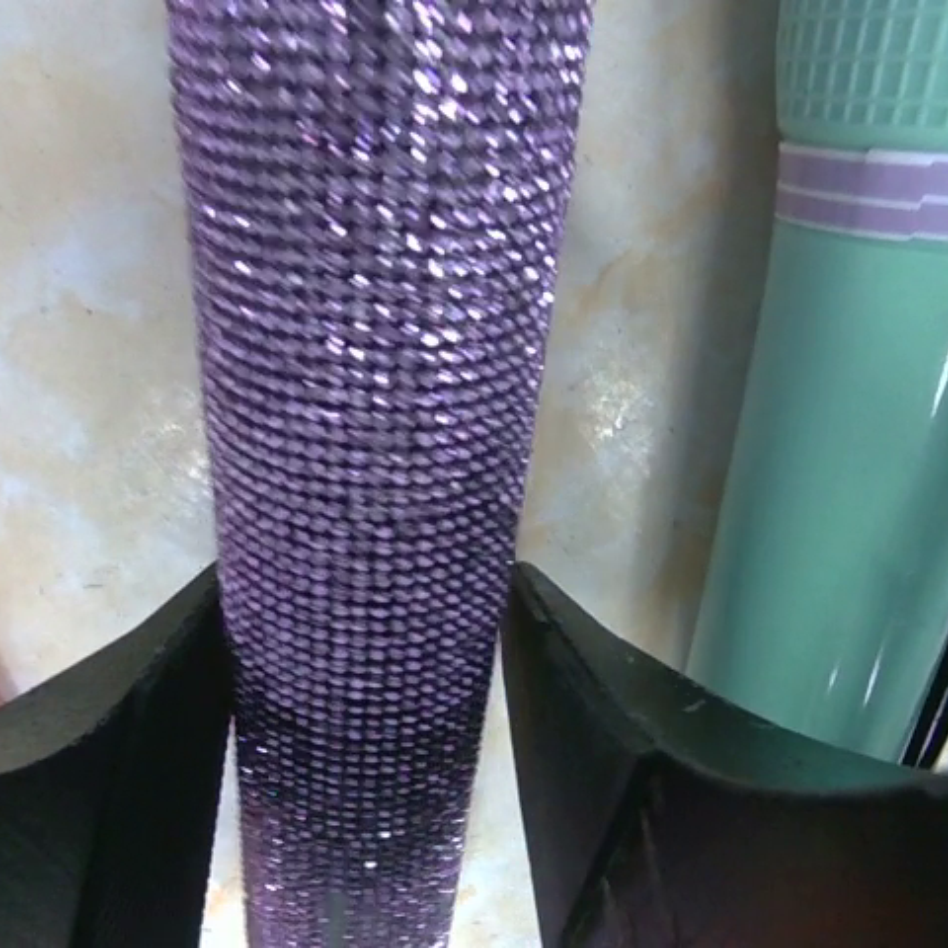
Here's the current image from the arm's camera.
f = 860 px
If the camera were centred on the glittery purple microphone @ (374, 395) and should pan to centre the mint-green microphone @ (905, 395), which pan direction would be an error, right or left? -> left
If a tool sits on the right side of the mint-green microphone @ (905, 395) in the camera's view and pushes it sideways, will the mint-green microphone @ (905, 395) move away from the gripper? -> no
